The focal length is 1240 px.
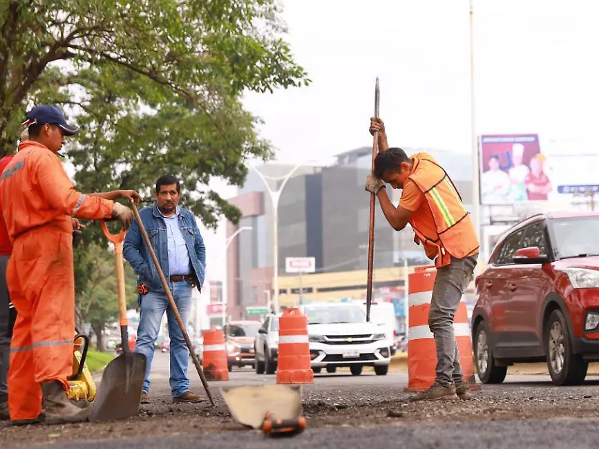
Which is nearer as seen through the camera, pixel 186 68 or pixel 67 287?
pixel 67 287

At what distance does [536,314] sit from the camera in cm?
1206

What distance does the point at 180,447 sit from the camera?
548cm

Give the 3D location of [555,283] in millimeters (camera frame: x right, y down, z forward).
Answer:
(2377, 548, 11560)

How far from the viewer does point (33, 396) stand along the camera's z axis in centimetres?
772

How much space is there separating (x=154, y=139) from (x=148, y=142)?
164 centimetres

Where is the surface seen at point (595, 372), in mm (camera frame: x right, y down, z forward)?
(3958, 1979, 16645)

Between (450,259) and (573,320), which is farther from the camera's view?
(573,320)

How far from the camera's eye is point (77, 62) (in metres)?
18.2

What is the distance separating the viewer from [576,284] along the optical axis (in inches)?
443

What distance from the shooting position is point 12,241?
25.6ft

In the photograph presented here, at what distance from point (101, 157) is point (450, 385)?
23.7 m

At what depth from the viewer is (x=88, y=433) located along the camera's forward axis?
6.52m

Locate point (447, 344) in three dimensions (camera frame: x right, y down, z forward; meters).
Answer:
(1.05, 0.85, 8.82)

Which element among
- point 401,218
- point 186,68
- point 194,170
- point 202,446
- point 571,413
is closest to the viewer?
point 202,446

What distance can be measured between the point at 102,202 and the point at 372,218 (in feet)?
8.89

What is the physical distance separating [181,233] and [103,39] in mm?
8157

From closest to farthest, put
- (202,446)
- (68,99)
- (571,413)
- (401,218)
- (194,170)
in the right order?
(202,446) < (571,413) < (401,218) < (68,99) < (194,170)

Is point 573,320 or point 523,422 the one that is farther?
point 573,320

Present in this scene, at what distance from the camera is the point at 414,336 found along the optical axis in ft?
35.3

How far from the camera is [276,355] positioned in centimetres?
2574

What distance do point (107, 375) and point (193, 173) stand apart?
84.7 feet

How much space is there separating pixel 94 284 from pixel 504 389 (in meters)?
49.0
